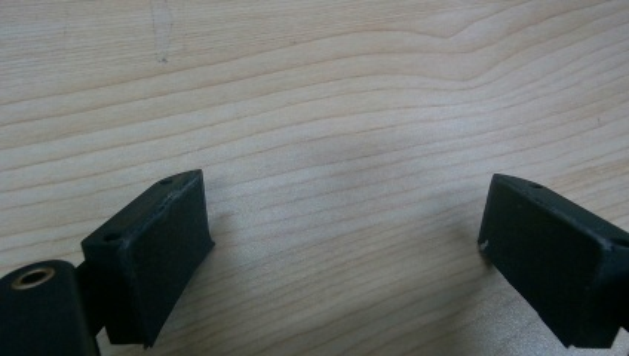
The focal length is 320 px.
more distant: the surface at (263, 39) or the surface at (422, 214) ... The surface at (263, 39).
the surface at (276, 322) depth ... 0.09 m.
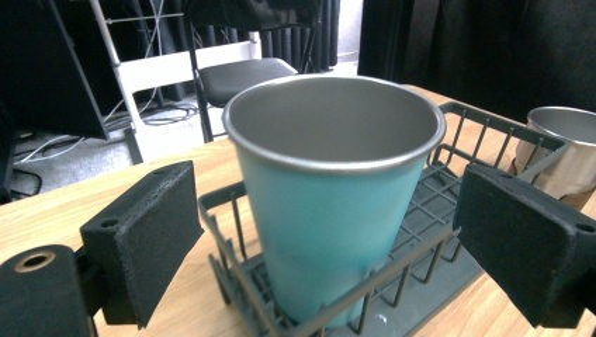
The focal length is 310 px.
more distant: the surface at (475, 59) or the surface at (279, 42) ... The surface at (279, 42).
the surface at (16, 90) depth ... 1.42 m.
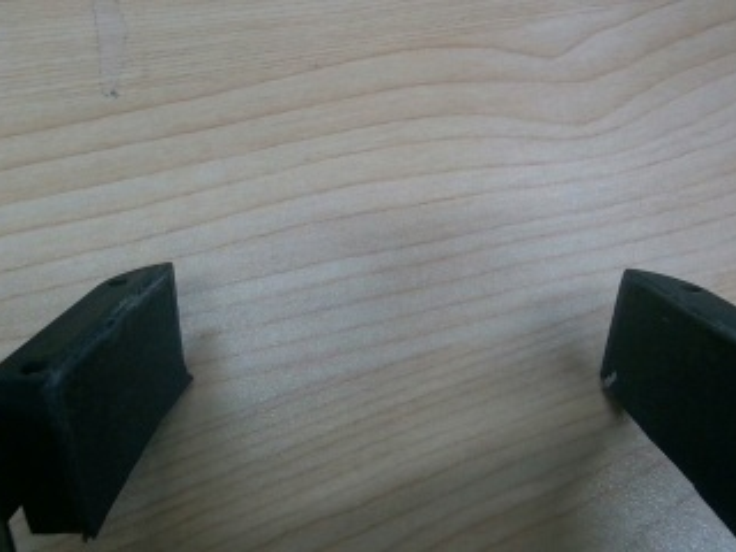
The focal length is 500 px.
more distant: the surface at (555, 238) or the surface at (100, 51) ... The surface at (100, 51).
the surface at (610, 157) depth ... 0.13 m.
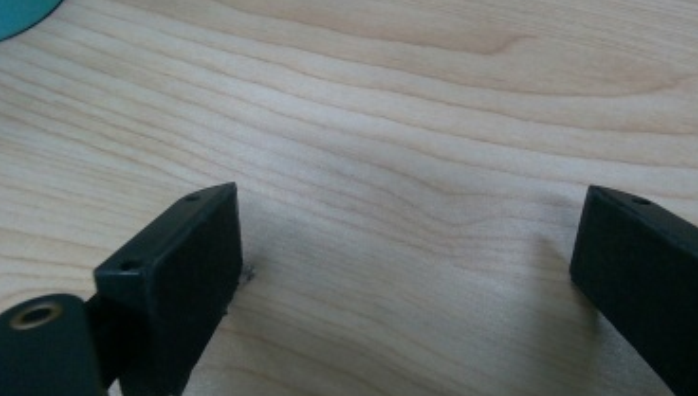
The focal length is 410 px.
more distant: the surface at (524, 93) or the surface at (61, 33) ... The surface at (61, 33).
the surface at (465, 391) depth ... 0.09 m.
